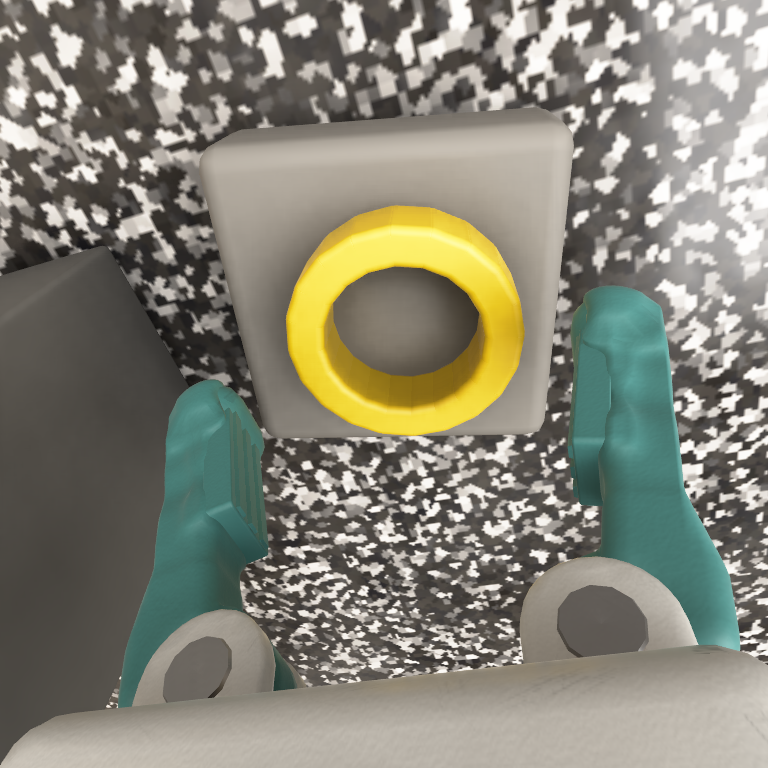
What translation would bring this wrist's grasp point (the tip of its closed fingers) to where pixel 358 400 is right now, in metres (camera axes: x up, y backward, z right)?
(-0.007, -0.018, -0.011)

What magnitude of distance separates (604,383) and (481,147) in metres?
0.064

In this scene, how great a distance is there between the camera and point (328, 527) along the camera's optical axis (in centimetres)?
24.3

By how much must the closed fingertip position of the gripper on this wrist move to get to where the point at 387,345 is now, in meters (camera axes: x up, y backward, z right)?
(0.008, -0.029, -0.003)

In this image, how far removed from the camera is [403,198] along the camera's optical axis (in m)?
0.129

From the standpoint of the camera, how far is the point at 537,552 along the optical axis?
242mm

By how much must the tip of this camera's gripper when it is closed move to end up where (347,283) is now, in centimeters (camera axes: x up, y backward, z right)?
(2.1, 0.0, -1.3)

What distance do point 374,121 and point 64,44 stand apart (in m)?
0.085

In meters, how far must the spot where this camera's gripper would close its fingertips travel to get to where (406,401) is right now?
0.023

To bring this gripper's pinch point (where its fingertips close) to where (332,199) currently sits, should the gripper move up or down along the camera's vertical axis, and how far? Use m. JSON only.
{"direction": "up", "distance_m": 0.042}

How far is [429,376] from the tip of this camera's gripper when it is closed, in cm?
3.1

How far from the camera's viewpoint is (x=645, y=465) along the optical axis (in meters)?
0.077

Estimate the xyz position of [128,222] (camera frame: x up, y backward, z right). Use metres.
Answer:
(0.051, -0.170, -0.080)

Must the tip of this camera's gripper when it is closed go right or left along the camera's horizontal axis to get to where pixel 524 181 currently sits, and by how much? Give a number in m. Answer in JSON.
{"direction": "right", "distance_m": 0.028}

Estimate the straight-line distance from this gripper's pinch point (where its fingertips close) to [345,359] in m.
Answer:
0.028

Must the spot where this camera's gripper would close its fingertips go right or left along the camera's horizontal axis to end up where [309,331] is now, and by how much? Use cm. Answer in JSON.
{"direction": "left", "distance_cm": 2.2}

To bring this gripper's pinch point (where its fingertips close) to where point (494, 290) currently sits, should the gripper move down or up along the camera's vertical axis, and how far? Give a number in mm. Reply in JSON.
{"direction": "up", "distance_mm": 19}

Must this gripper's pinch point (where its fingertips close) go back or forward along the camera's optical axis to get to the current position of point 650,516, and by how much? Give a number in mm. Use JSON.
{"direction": "back", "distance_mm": 53}

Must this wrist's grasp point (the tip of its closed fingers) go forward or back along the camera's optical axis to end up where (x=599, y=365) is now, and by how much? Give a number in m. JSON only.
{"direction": "back", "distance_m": 0.029}

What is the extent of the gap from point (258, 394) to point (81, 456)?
5.0cm
